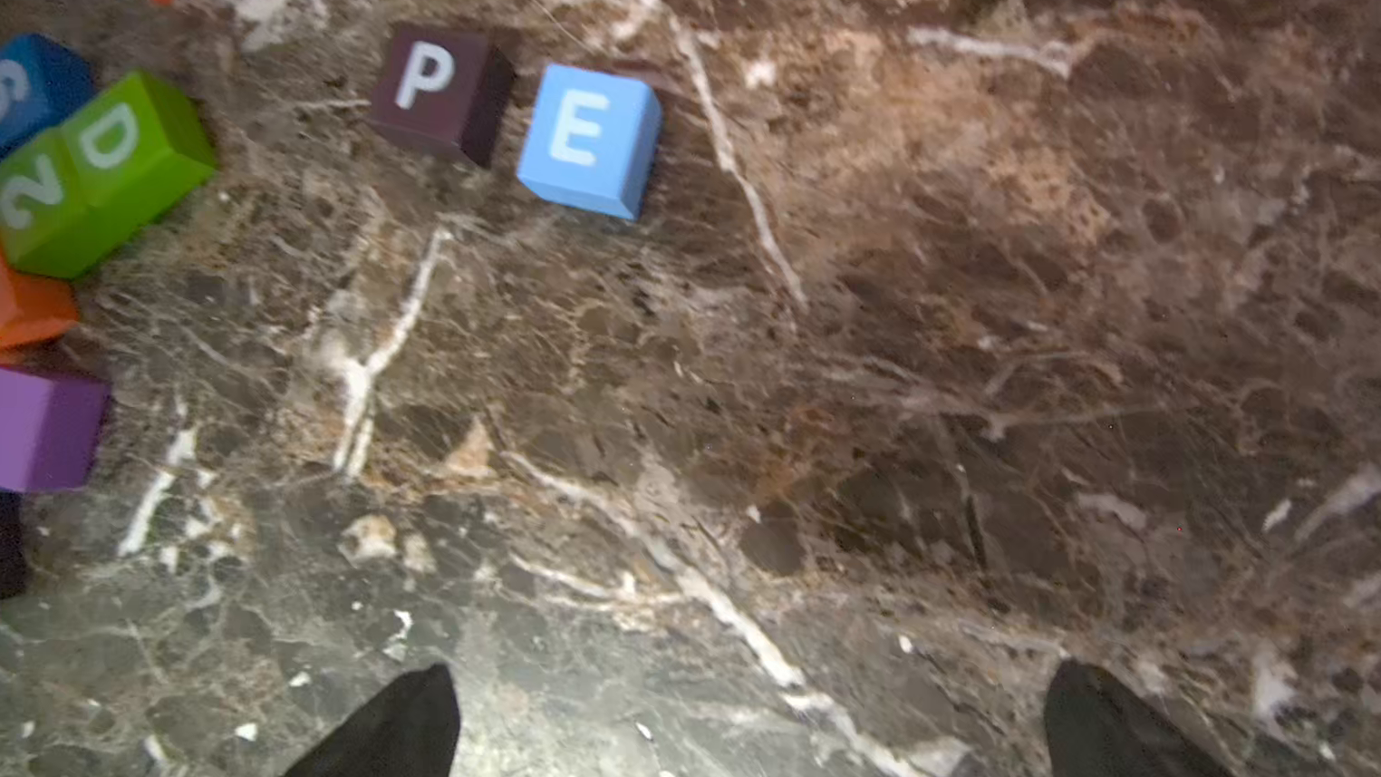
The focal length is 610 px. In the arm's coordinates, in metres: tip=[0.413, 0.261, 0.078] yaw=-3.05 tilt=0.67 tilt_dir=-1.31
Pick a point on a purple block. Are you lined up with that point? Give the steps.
Purple block: at (26, 419)
Going straight down, the gripper lands at: (773, 622)
Offset right in the picture ≈ -0.209 m
Offset up in the picture ≈ 0.047 m
Picture right, in the arm's axes = (cos(yaw), sin(yaw)) = (cos(-3.05), sin(-3.05)) = (-0.996, -0.091)
Picture up, in the arm's axes = (-sin(yaw), cos(yaw)) = (0.091, -0.996)
Move = offset right · picture right + offset up · picture up = -0.209 · (-0.996, -0.091) + 0.047 · (0.091, -0.996) = (0.212, -0.028) m
Target = tip + move = (0.413, 0.261) + (0.212, -0.028) = (0.625, 0.233) m
Distance to move = √(0.212² + (-0.028)²) = 0.214 m
Lined up (within 0.02 m)? 0.214 ≥ 0.02, so no
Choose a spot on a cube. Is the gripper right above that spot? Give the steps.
Cube: at (443, 86)
Going straight down, the gripper lands at: (773, 622)
Offset right in the picture ≈ -0.087 m
Offset up in the picture ≈ 0.129 m
Picture right, in the arm's axes = (cos(yaw), sin(yaw)) = (cos(-3.05), sin(-3.05)) = (-0.996, -0.091)
Picture up, in the arm's axes = (-sin(yaw), cos(yaw)) = (0.091, -0.996)
Move = offset right · picture right + offset up · picture up = -0.087 · (-0.996, -0.091) + 0.129 · (0.091, -0.996) = (0.098, -0.121) m
Target = tip + move = (0.413, 0.261) + (0.098, -0.121) = (0.511, 0.140) m
Distance to move = √(0.098² + (-0.121)²) = 0.156 m
Lined up (within 0.02 m)? 0.156 ≥ 0.02, so no
